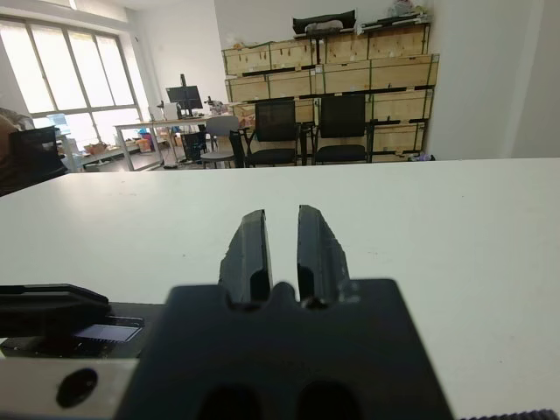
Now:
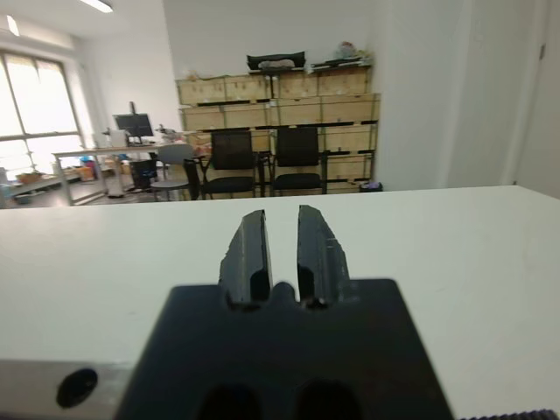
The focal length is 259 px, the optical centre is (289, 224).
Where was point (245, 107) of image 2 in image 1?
[290, 75]
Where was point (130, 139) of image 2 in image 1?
[182, 112]
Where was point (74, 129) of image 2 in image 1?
[132, 102]
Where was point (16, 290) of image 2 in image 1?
[95, 238]
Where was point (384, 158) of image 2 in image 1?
[438, 128]
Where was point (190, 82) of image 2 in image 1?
[236, 51]
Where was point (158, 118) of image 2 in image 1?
[208, 90]
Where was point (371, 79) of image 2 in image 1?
[429, 38]
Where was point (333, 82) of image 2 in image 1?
[386, 43]
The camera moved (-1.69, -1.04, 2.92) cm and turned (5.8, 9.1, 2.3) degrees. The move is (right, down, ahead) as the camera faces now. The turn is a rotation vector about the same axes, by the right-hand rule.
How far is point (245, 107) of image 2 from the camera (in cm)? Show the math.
Same point in image 1: (290, 75)
Lens distortion: small
Without the rotation = (290, 75) rotated by (-5.8, -9.1, -2.3) degrees = (244, 107)
Shift in x = 244 - 245 = -1 px, too small to triangulate
Depth by eye: about 257.7 cm
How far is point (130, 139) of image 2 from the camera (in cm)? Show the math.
Same point in image 1: (182, 112)
Lens distortion: small
Without the rotation = (182, 112) rotated by (-5.8, -9.1, -2.3) degrees = (131, 139)
Shift in x = 131 - 130 = 1 px, too small to triangulate
Depth by eye: about 321.0 cm
